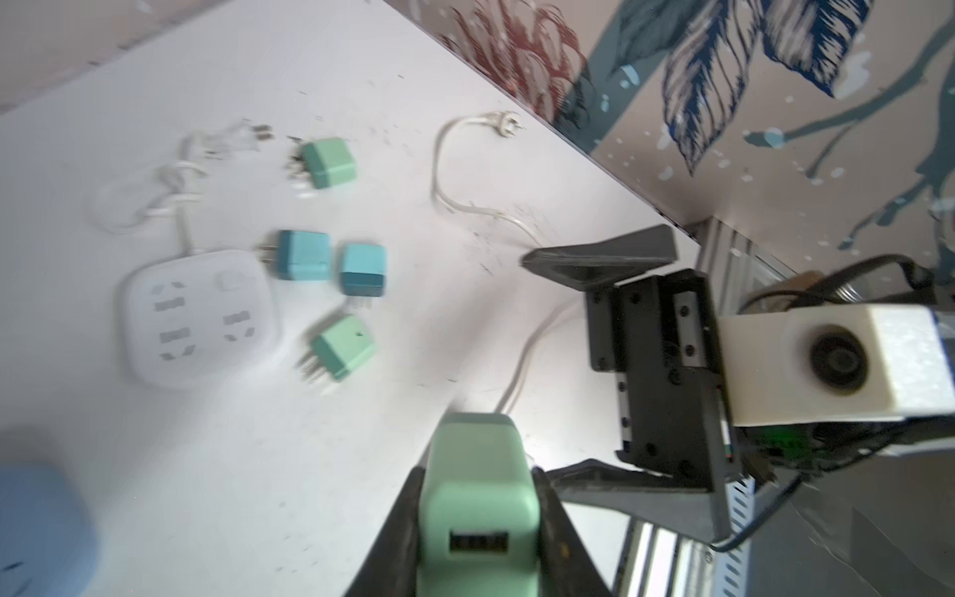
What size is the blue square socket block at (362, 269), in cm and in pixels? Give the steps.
Real size ≈ 4.1 cm
Endpoints: (341, 268), (385, 271)
Apparent size = √((385 − 341)² + (271 − 268)²) = 44 px
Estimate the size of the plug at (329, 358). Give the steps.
Real size ≈ 6.9 cm
Endpoints: (305, 377), (366, 329)
Apparent size = √((366 − 305)² + (377 − 329)²) = 78 px
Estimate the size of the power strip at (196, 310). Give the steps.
Real size ≈ 10.1 cm
Endpoints: (184, 258), (213, 382)
Apparent size = √((213 − 184)² + (382 − 258)²) = 127 px
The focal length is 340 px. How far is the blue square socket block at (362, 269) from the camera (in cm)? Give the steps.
Depth = focal length × real size / apparent size = 340 × 4.1 / 44 = 31.7 cm
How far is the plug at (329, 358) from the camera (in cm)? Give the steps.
Depth = focal length × real size / apparent size = 340 × 6.9 / 78 = 30.1 cm
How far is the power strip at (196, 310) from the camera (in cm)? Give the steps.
Depth = focal length × real size / apparent size = 340 × 10.1 / 127 = 27.0 cm
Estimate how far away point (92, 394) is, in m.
0.260
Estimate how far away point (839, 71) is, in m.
0.355
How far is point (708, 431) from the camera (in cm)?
15.6
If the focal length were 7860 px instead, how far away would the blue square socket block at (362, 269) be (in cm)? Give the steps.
Depth = focal length × real size / apparent size = 7860 × 4.1 / 44 = 732.4 cm
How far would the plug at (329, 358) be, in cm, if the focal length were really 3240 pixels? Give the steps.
Depth = focal length × real size / apparent size = 3240 × 6.9 / 78 = 286.6 cm
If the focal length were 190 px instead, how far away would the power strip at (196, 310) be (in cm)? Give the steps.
Depth = focal length × real size / apparent size = 190 × 10.1 / 127 = 15.1 cm
